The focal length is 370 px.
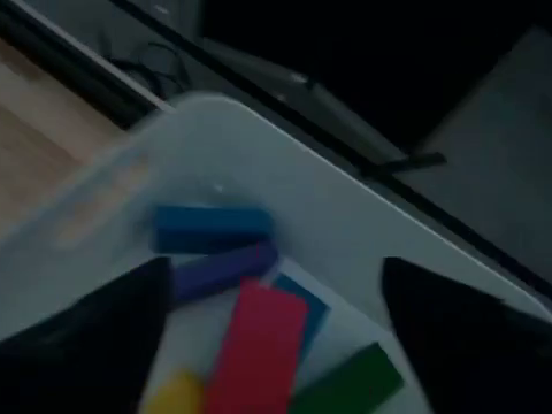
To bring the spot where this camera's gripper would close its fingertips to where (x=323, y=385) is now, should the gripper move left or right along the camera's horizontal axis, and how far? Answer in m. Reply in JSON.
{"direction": "right", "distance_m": 0.021}

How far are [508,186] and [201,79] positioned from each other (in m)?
1.434

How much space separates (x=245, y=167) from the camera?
200 millimetres

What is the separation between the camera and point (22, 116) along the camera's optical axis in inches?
9.07

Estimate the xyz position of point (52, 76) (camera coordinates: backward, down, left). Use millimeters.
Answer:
(-254, -94, 161)

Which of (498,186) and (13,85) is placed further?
(498,186)

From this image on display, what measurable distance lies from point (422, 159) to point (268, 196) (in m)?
1.567

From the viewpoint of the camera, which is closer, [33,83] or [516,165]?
[33,83]

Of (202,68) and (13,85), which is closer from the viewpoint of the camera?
(13,85)

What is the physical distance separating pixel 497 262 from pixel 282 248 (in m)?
1.535

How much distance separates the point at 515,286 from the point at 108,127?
246 mm

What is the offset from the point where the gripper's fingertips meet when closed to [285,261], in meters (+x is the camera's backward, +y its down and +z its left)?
(-0.118, 0.014, -0.005)

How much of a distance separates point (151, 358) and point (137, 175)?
0.166m

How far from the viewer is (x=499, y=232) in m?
1.585

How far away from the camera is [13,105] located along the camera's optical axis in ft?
0.764

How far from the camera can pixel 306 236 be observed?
210 mm

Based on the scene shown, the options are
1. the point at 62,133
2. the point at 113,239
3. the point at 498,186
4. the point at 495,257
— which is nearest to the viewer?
the point at 113,239

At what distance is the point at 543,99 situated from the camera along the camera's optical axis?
2.256 meters

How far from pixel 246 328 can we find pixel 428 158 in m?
1.646

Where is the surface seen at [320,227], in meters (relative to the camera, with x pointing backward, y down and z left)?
(-0.200, 0.011, -0.023)

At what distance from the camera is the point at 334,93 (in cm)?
158.0

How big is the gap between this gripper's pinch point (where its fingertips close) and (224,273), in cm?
8.6

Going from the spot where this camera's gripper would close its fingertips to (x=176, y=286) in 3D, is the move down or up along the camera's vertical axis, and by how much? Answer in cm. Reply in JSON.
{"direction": "down", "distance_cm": 2.1}

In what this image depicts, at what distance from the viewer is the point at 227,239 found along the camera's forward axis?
19.7 cm

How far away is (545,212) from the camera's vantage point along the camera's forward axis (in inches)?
68.10

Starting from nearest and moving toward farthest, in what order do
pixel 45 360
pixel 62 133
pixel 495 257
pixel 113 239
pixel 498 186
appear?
1. pixel 45 360
2. pixel 113 239
3. pixel 62 133
4. pixel 495 257
5. pixel 498 186

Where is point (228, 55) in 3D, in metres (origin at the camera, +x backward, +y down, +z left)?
(-1.599, -0.654, 0.209)
